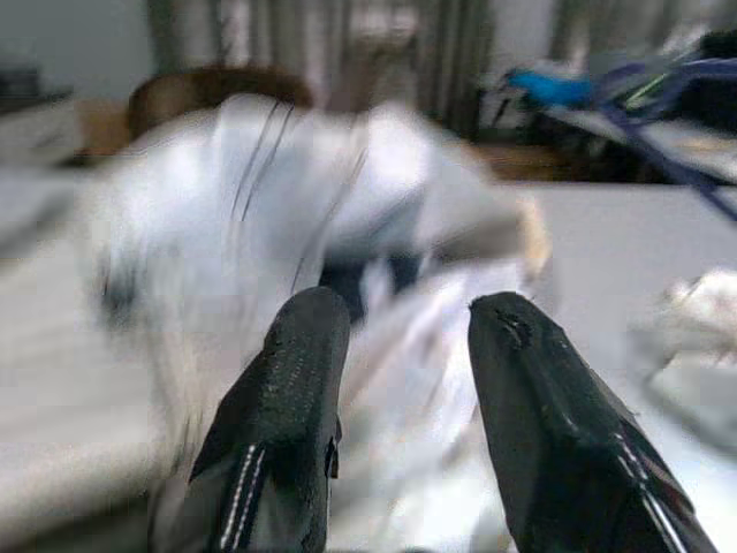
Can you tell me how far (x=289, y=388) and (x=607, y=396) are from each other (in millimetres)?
44

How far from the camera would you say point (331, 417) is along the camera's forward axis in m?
0.071

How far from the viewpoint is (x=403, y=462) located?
16.3 centimetres

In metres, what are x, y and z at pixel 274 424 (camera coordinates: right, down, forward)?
(-0.012, 0.018, 0.059)

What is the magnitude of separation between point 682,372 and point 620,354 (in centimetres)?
4.0

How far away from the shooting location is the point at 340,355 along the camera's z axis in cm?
7.9

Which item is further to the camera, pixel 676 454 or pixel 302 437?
pixel 676 454

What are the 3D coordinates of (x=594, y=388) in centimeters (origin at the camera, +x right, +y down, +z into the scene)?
(3.1, 1.5, 6.5)

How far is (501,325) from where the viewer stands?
0.270ft

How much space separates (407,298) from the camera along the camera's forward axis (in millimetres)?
218

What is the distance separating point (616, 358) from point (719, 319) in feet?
0.228

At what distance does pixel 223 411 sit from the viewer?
64 mm

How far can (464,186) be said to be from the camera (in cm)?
24.4

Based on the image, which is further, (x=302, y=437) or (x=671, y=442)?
(x=671, y=442)

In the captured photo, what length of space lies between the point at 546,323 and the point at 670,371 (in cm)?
31.6

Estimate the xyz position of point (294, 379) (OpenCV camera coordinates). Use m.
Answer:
(-0.011, 0.014, 0.065)

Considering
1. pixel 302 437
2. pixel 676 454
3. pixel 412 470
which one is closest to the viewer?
pixel 302 437

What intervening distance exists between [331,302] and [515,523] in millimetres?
48

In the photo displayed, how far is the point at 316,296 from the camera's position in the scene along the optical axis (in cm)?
8.8

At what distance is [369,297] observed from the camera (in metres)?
0.218

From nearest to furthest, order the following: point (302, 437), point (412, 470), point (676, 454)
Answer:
point (302, 437) < point (412, 470) < point (676, 454)

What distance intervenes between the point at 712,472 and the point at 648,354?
10.4 centimetres
